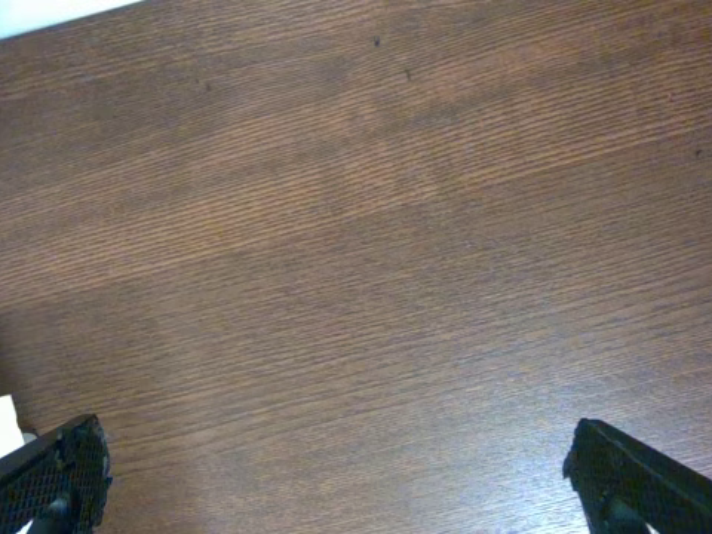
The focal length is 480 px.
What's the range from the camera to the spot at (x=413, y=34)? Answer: Approximately 267 millimeters.
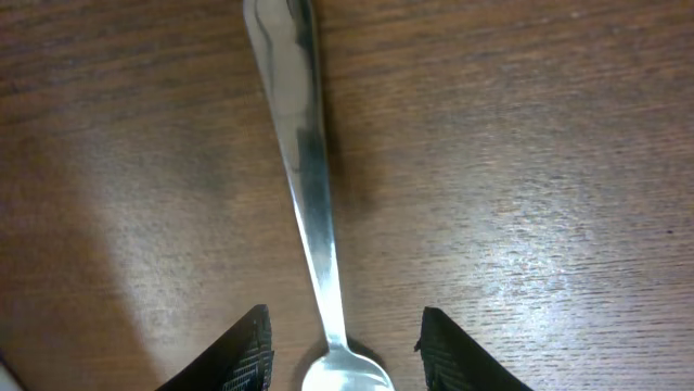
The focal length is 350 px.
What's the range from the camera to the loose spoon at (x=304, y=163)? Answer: Approximately 109 millimeters.
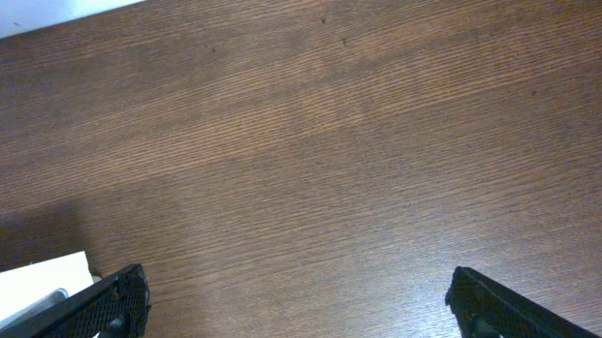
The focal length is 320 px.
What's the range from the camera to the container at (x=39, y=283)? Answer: Approximately 215 millimeters.
